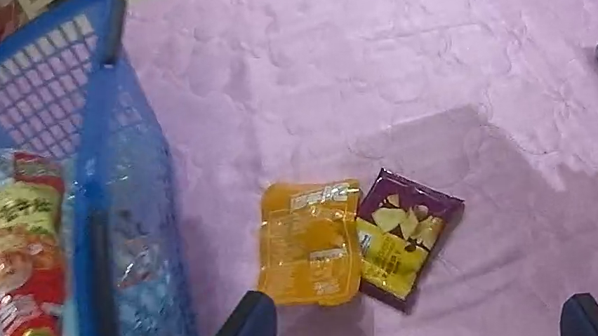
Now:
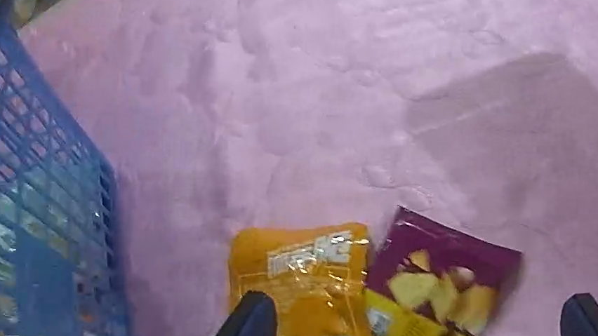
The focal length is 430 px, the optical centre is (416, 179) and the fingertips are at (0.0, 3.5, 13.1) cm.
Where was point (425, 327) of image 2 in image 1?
[396, 242]
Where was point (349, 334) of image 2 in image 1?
[345, 246]
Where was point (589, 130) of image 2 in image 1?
[520, 124]
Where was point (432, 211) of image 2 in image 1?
[404, 171]
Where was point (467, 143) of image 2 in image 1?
[431, 131]
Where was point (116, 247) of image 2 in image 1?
[172, 196]
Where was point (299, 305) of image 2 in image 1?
[311, 227]
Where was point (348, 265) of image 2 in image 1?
[346, 203]
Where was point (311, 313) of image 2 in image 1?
[320, 232]
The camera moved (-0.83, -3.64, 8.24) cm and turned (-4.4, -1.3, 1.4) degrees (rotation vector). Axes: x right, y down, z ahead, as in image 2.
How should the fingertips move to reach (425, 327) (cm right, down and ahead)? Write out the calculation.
Match in image 1: (396, 242)
Lens distortion: small
Without the rotation = (396, 242) rotated by (4.4, 1.3, -1.4) degrees = (407, 209)
Parallax in y = 209 - 327 = -118 px
Pixels from centre = 209 - 179 = 30 px
Depth = (focal length · move down - pixels from centre · move ahead) / parallax = (430 · (-3.64) - 30 · 8.24) / (-118) = (-1565.2 - 247.2) / (-118) = -1812.4 / (-118) = 15.4 cm
Right of the camera ≈ 0.3 cm
Down from the camera ≈ 5.5 cm
Offset = (right, down, depth) - fingertips = (0.3, 5.5, 15.4) - (0.0, 3.5, 13.1) = (0.3, 2.0, 2.3) cm
Is that point where the fingertips would close? no
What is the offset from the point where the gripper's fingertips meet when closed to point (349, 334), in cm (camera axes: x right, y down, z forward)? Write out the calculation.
Match in image 1: (345, 246)
Lens distortion: small
Without the rotation = (345, 246) rotated by (4.4, 1.3, -1.4) degrees = (357, 214)
Parallax in y = 214 - 334 = -120 px
Pixels from centre = 214 - 179 = 35 px
Depth = (focal length · move down - pixels from centre · move ahead) / parallax = (430 · (-3.64) - 35 · 8.24) / (-120) = (-1565.2 - 288.4) / (-120) = -1853.6 / (-120) = 15.4 cm
Right of the camera ≈ -2.5 cm
Down from the camera ≈ 5.9 cm
Offset = (right, down, depth) - fingertips = (-2.5, 5.9, 15.4) - (0.0, 3.5, 13.1) = (-2.5, 2.4, 2.3) cm
Is that point where the fingertips would close? no
